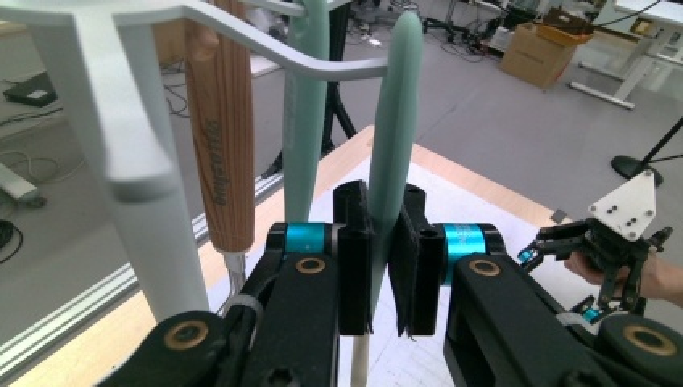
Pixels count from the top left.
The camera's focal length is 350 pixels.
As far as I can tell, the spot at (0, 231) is 1.18 m from the camera.
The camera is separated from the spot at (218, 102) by 0.11 m.
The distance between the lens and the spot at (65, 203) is 1.31 m.
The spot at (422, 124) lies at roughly 2.15 m from the camera.
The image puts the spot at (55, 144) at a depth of 1.54 m.
